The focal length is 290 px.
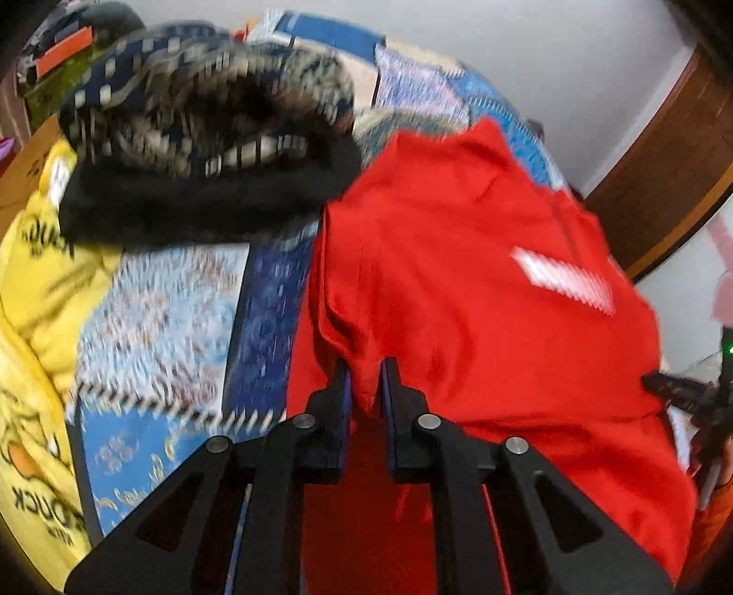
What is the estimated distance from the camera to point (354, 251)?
147 mm

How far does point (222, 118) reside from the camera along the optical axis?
138 millimetres

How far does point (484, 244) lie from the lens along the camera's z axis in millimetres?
184

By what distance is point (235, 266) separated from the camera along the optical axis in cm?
20.5

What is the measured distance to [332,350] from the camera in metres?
0.119

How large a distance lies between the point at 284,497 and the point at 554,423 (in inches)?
6.09

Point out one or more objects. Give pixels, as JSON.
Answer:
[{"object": "yellow printed cloth", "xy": [29, 368]}]

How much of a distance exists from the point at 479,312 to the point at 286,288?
0.138 meters

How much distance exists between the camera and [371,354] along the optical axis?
0.118 meters

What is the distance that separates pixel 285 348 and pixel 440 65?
71.4 centimetres

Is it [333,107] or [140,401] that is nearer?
[140,401]

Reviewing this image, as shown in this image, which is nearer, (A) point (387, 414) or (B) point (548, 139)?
(A) point (387, 414)

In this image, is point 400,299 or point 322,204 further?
point 322,204

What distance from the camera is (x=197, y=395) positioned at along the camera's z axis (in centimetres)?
14.6

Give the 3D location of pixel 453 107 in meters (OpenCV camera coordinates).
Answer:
(0.154, -0.337, 0.404)

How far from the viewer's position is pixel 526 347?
151 millimetres

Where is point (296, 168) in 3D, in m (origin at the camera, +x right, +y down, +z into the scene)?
(-0.051, -0.094, 0.189)

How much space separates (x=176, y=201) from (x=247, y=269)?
0.256 feet
